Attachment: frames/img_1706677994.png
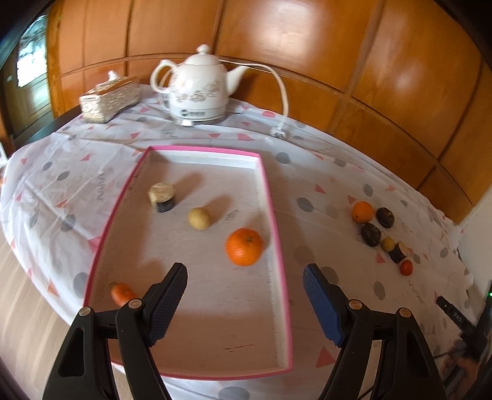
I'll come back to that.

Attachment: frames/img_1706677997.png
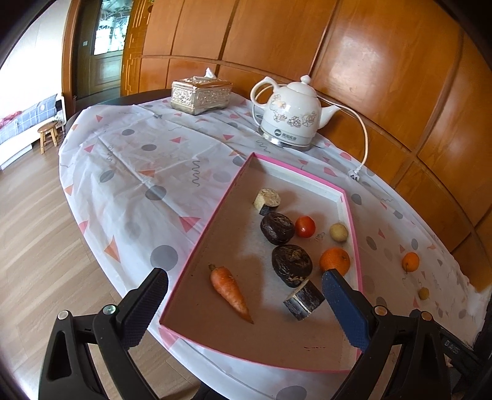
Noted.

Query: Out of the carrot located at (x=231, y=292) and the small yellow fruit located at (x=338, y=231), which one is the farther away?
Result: the small yellow fruit
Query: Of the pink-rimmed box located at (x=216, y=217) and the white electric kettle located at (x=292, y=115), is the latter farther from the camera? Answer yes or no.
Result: yes
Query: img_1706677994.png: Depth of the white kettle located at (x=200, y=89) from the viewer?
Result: roughly 32.6 cm
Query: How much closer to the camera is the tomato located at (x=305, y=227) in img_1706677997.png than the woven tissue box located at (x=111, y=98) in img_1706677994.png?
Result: 10.9 cm
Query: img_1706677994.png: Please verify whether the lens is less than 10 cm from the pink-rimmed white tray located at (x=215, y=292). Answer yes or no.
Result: no
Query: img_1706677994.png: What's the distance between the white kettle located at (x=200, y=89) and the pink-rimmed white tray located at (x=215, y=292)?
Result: roughly 37.6 cm
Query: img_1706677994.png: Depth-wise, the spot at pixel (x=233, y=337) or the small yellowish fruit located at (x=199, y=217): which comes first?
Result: the spot at pixel (x=233, y=337)
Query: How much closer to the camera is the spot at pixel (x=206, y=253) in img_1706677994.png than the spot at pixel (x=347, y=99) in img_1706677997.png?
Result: 20.7 cm
